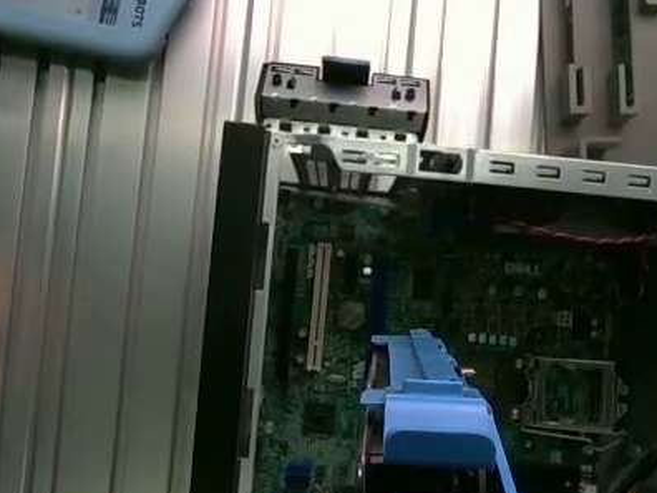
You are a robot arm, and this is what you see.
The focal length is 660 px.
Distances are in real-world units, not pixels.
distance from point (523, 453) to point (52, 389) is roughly 33.1 centimetres
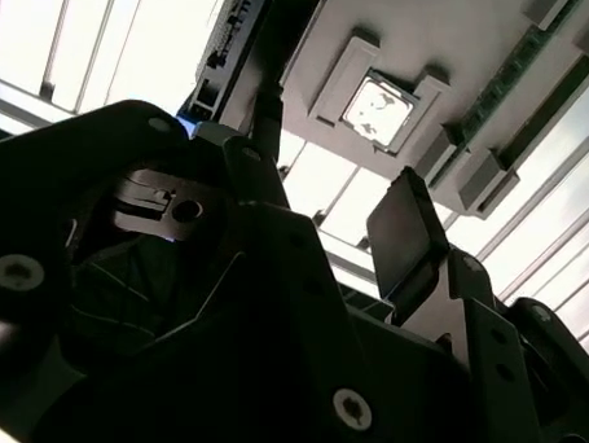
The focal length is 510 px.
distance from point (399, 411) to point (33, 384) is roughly 5.1 centimetres
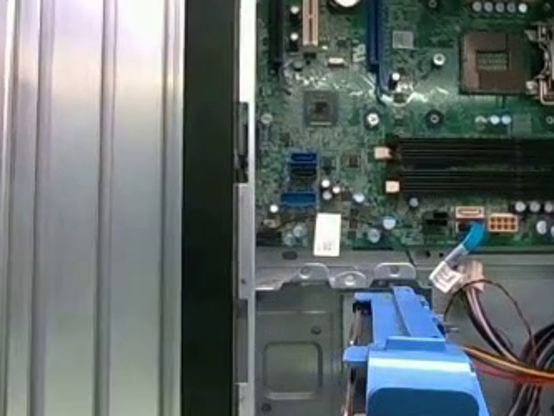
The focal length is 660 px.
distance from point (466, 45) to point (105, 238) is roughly 26.0 centimetres
